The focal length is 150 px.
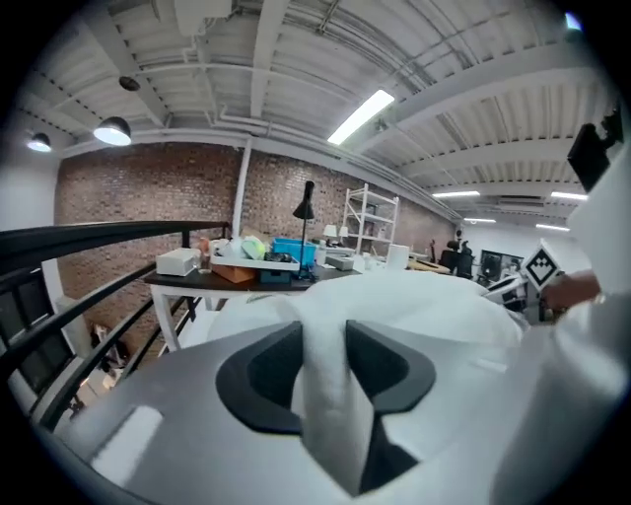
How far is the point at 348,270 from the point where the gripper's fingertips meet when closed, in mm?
985

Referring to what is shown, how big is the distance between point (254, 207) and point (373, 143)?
7.811ft

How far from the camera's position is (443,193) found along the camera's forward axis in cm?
300.9

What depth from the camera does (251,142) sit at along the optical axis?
219.9cm

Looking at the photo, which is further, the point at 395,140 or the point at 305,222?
the point at 395,140

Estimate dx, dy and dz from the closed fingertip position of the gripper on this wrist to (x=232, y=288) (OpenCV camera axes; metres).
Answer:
(-0.377, 0.112, 0.460)

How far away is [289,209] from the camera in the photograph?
2.784 m

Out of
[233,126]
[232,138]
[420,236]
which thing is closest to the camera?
[233,126]

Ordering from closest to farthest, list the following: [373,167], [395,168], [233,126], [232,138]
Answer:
[233,126] → [232,138] → [373,167] → [395,168]

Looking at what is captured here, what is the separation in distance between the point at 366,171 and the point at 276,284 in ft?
11.705

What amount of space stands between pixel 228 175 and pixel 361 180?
9.282 feet

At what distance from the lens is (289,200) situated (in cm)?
276.0

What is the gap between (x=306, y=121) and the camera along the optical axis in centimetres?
220.2

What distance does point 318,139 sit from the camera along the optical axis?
2.248 meters

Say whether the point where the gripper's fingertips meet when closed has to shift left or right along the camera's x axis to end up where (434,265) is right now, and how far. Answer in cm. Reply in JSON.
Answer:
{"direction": "right", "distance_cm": 171.7}

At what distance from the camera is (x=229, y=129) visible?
200.2cm

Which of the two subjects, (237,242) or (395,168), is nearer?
(237,242)

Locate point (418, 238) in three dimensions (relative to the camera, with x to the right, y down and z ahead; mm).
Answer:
(3250, -374, 4358)

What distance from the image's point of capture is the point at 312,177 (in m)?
2.853

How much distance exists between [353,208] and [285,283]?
9.616 feet

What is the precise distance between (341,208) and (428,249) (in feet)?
12.325

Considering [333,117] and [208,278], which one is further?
[333,117]

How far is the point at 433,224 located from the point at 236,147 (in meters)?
6.228

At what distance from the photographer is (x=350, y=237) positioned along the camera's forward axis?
3305 millimetres

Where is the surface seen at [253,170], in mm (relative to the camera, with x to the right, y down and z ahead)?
(-1197, -1460, 2421)

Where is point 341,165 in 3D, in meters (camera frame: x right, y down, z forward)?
(0.494, -1.863, 3.014)

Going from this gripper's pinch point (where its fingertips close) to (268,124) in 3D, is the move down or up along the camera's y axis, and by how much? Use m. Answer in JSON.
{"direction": "up", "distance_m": 2.023}
